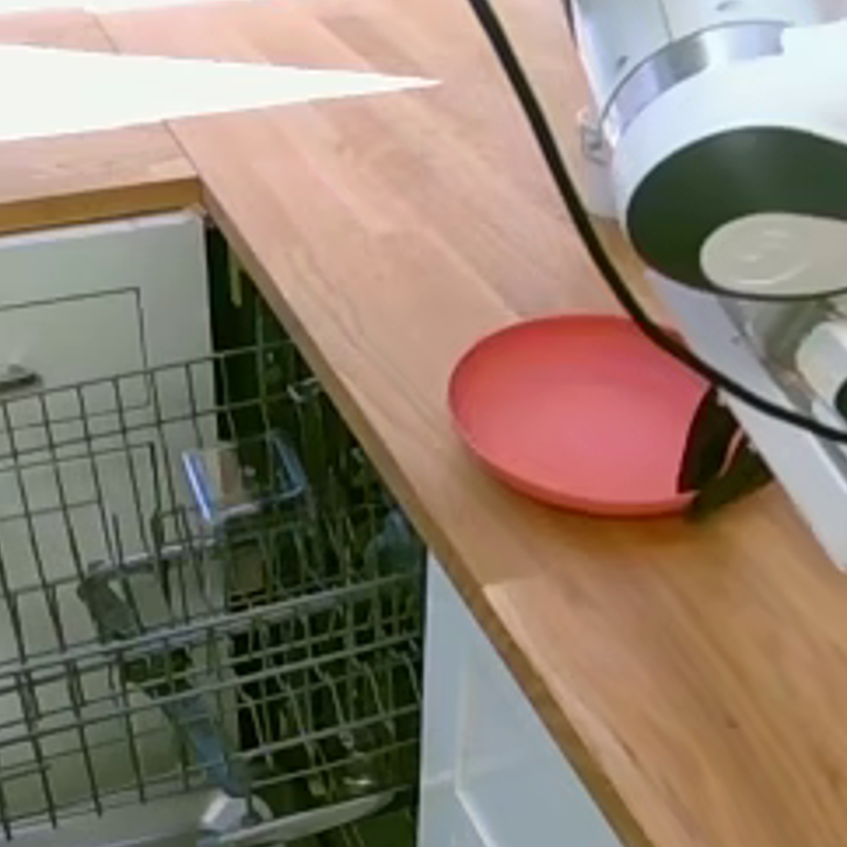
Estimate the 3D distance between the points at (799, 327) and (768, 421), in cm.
8.4
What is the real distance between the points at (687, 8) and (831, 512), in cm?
24.9
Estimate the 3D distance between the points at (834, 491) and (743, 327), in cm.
9.1
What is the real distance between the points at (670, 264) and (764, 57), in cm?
8.0
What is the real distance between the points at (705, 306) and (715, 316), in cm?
0.9
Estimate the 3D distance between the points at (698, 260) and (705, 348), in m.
0.192
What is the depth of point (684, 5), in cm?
50.5
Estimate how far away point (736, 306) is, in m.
0.658
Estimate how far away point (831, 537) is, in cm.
63.1
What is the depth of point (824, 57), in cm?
47.6
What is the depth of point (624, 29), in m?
0.521
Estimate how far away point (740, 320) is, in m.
0.657
